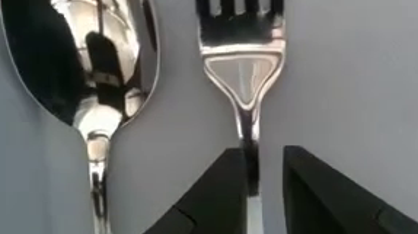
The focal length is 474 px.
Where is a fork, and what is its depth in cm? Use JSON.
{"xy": [242, 32], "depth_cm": 10.9}
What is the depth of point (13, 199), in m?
0.112
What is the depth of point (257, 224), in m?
0.115
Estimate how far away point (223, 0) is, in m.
0.109
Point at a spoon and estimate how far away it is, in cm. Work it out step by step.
Location: (78, 16)
Edge pixels: (31, 93), (157, 42)
Size in pixels = √((157 - 31)² + (93 - 42)²) = 136 px
Real size ≈ 3.0 cm
Distance = focal length × real size / size in pixels = 474 × 3.0 / 136 = 10.5 cm
